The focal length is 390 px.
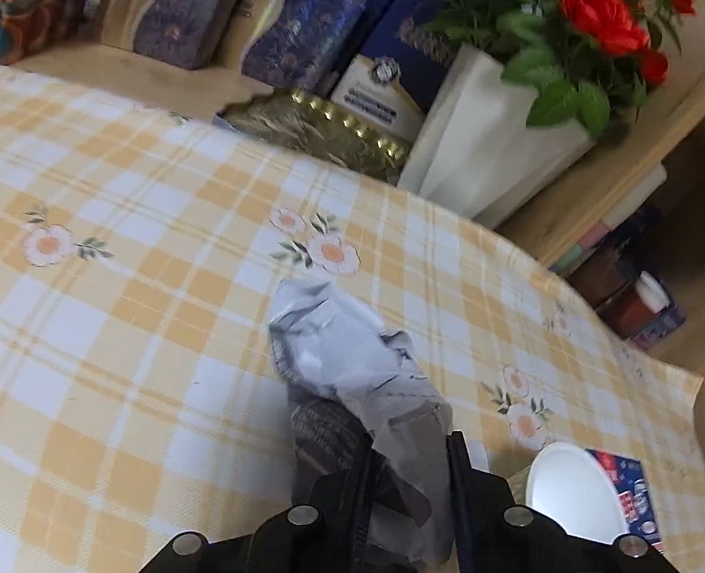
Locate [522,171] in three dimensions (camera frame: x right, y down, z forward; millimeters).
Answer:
(162, -118, 343)

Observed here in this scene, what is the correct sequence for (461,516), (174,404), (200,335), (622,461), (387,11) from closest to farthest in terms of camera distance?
(461,516), (174,404), (200,335), (622,461), (387,11)

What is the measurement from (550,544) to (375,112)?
594 millimetres

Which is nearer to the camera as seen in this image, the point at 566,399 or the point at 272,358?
the point at 272,358

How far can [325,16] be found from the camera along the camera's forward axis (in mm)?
420

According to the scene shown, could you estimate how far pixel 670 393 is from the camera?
451mm

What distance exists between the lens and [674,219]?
609 millimetres

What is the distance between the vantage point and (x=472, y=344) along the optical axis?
26.2cm

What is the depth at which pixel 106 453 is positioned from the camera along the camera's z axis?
4.47 inches

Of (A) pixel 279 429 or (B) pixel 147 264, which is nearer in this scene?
(A) pixel 279 429

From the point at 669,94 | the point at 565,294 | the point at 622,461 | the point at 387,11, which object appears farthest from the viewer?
the point at 387,11

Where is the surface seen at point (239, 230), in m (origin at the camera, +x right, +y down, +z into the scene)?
(-0.069, -0.035, 0.228)

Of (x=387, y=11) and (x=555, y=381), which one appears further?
(x=387, y=11)

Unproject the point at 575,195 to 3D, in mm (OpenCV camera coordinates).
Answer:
(232, -106, 357)

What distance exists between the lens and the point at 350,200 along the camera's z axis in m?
0.312

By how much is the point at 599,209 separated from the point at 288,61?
0.435 m

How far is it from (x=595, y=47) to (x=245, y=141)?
0.911ft

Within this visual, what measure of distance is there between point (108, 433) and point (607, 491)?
236 mm

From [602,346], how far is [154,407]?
448 millimetres

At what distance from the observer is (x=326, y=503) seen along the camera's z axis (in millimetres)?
82

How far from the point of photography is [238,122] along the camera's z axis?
0.371 meters

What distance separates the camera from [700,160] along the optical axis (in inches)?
20.44

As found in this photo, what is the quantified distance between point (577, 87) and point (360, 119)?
1.138ft
